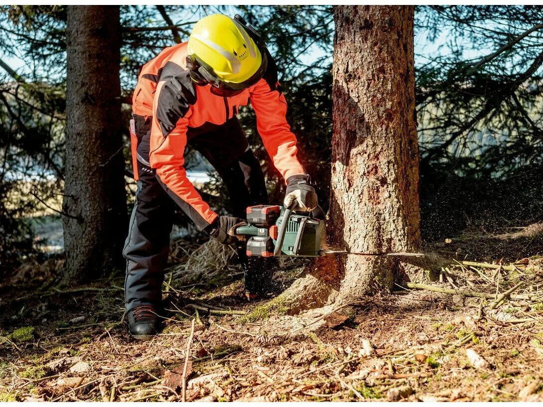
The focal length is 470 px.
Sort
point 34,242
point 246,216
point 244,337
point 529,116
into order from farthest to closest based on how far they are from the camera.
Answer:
point 34,242 > point 529,116 > point 246,216 > point 244,337

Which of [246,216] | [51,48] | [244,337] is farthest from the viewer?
[51,48]

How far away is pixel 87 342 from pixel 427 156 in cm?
337

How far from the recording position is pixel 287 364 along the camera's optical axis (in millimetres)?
2503

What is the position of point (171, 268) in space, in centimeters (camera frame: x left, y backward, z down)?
(103, -487, 67)

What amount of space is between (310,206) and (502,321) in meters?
1.27

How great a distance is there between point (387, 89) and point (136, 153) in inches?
70.4

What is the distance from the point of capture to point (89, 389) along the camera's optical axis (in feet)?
8.38

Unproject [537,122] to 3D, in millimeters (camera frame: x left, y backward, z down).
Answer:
(-2425, -4259, -741)

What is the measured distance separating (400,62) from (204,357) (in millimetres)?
2235

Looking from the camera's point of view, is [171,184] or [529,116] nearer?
[171,184]

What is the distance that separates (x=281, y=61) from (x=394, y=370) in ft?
9.78

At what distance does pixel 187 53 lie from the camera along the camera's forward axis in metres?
3.10

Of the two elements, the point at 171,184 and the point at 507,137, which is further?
the point at 507,137

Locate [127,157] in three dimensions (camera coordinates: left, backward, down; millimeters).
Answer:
(1785, -5899, -572)

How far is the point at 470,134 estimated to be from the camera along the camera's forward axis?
179 inches

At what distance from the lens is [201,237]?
18.9ft

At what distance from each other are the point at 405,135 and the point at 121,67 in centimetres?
390

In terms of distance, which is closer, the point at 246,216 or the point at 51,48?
the point at 246,216

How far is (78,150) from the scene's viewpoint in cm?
466

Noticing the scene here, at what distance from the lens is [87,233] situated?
15.6ft

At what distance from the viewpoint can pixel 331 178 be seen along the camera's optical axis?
131 inches

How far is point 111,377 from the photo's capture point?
2629 millimetres
